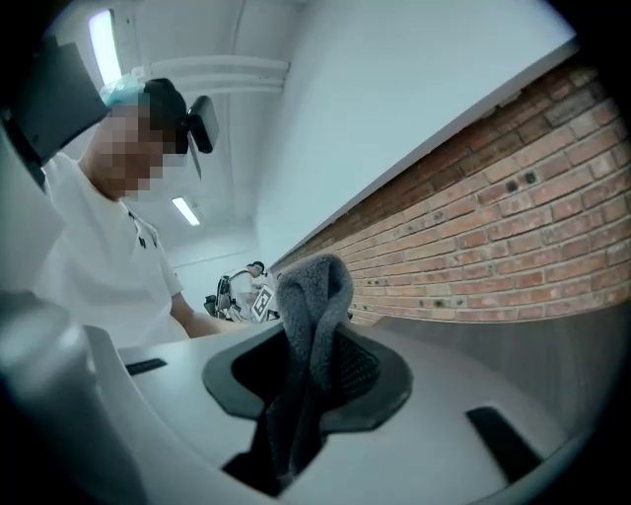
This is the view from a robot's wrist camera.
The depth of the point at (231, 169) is 2173 mm.
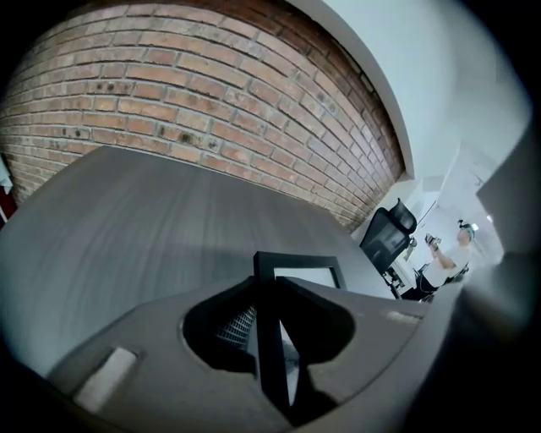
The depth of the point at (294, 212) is 523 mm.
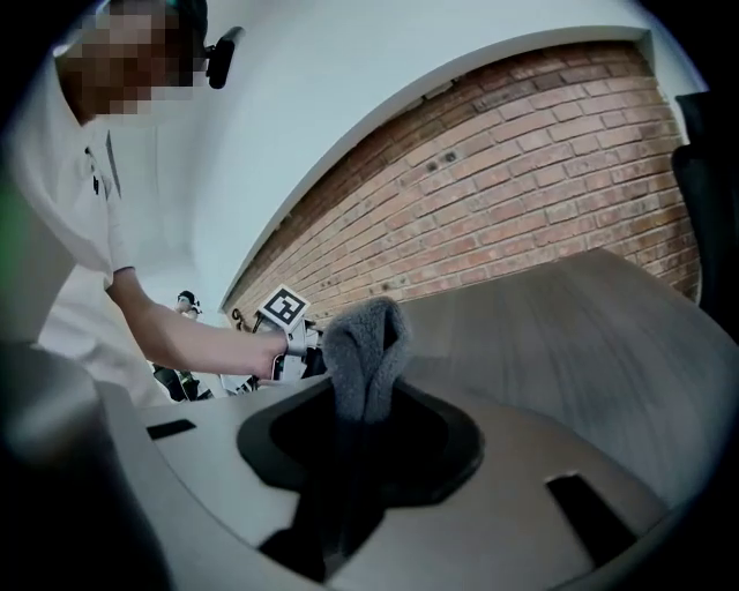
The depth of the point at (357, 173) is 659 mm.
